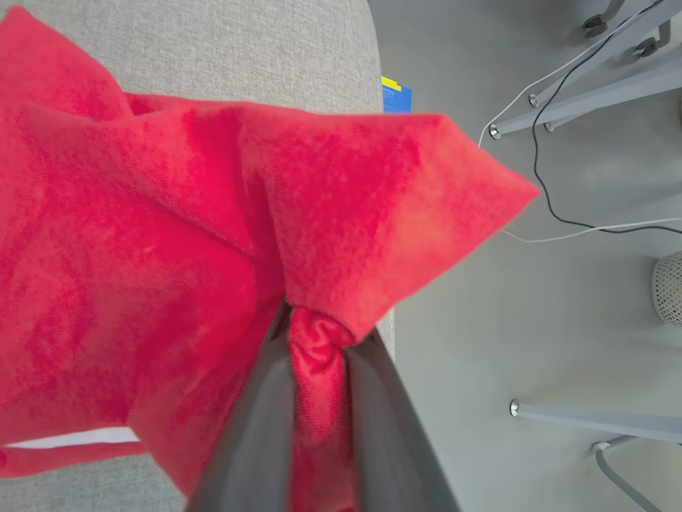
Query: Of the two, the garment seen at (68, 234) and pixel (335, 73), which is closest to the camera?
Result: The garment seen at (68, 234)
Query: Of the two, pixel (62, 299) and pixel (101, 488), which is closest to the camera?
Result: Pixel (62, 299)
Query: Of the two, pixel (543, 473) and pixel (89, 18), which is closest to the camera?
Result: Pixel (89, 18)
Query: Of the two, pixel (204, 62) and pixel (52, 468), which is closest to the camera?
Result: Pixel (52, 468)
